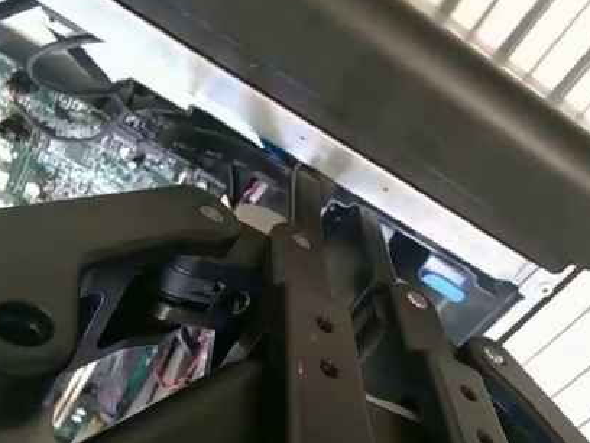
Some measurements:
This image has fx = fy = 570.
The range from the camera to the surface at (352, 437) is 7 cm.
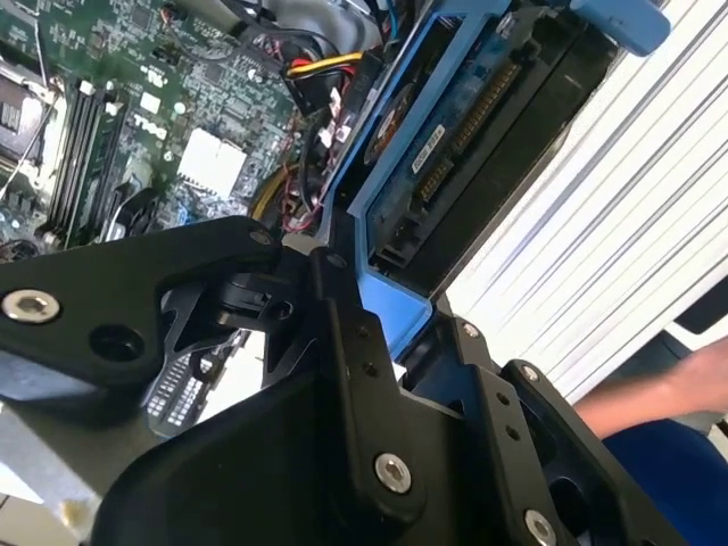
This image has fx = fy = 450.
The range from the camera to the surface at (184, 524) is 5 cm.
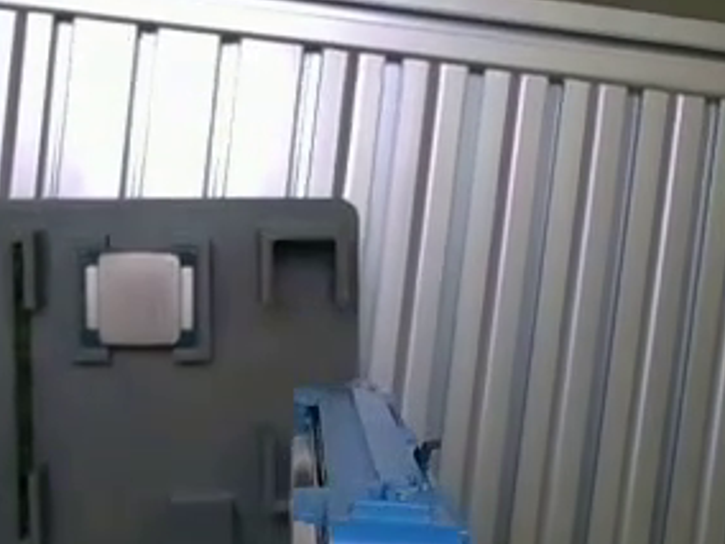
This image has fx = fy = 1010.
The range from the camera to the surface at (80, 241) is 46 cm.
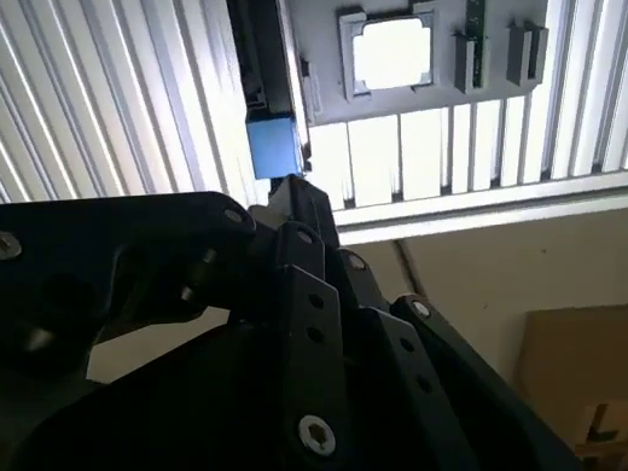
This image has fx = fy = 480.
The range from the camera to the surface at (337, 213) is 40 cm.
